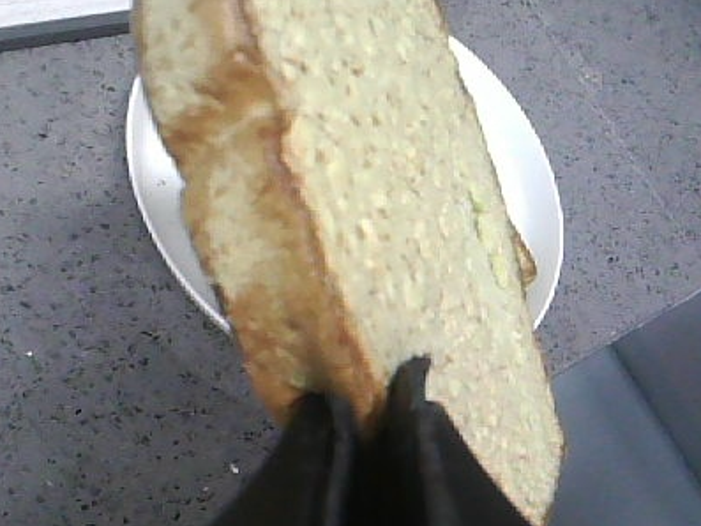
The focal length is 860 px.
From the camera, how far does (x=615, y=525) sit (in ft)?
4.238

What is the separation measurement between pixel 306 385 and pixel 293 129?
0.116ft

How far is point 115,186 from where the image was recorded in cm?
32.0

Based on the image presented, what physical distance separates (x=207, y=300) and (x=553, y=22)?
0.868 feet

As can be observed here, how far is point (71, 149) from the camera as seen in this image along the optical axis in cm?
31.9

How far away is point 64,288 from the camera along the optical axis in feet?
0.971

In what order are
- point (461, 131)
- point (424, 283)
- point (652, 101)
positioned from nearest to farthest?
1. point (424, 283)
2. point (461, 131)
3. point (652, 101)

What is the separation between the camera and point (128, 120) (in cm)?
31.1

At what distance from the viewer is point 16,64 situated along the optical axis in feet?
1.069

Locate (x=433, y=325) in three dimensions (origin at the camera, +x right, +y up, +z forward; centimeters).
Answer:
(1.4, -1.0, 14.2)

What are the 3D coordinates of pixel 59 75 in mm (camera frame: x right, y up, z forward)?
(-109, 71, 331)

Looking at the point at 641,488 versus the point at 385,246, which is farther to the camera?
the point at 641,488

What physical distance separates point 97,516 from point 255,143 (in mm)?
191

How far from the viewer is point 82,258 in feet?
0.992

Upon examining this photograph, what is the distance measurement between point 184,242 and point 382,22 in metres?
0.178

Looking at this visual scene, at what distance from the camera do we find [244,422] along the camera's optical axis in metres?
0.299

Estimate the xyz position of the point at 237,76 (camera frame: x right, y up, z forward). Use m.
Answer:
(-0.015, 0.024, 0.114)

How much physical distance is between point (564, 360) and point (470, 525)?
29.1 centimetres

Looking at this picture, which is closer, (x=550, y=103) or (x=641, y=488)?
(x=550, y=103)

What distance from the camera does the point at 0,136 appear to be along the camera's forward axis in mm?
311

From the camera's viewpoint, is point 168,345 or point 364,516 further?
point 168,345

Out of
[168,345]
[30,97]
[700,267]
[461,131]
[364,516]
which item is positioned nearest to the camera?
[364,516]

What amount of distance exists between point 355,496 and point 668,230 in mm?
349
